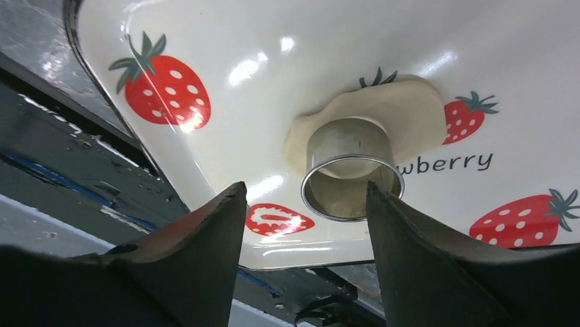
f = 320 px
| TCP lateral offset to the white tray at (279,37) | Left: 15 mm |
| TCP lateral offset to the pale dough | Right: 56 mm |
| depth of the pale dough | 189 mm |
| the white tray along-axis offset from the jaw tips | 72 mm |
